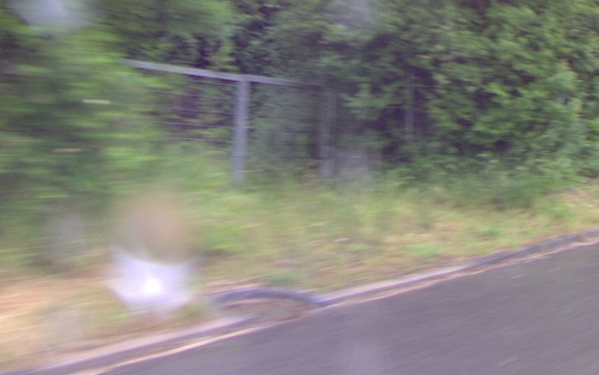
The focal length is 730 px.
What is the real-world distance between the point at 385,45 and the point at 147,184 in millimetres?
6052

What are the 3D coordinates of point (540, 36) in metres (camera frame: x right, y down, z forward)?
(3.47, -2.13, 10.72)

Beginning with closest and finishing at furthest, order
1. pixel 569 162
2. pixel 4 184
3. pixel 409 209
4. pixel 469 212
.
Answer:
pixel 4 184
pixel 409 209
pixel 469 212
pixel 569 162

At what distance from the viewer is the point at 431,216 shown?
29.6 ft

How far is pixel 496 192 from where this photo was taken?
10137mm

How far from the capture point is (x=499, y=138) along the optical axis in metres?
11.3

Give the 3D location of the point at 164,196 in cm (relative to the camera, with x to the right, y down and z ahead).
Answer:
(-128, 8, 685)

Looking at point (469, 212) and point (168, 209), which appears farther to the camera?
point (469, 212)

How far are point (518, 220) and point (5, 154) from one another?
21.3ft

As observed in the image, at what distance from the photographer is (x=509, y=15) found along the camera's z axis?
33.3 ft

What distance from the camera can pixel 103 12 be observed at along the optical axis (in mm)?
5561

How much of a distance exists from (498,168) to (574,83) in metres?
1.62

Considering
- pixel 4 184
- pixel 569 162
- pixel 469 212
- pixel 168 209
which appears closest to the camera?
pixel 4 184

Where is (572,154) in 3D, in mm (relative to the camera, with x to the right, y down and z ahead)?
(3933, -493, 10930)

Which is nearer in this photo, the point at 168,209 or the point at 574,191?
the point at 168,209

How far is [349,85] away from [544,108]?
125 inches

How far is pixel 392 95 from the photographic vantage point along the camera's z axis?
1247 cm

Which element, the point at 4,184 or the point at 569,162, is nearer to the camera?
the point at 4,184

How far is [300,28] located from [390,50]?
1.79 meters

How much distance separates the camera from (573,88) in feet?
35.9

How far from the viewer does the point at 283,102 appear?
39.4ft

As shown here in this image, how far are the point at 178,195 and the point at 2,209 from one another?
263 cm

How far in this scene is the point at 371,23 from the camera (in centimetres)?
1046
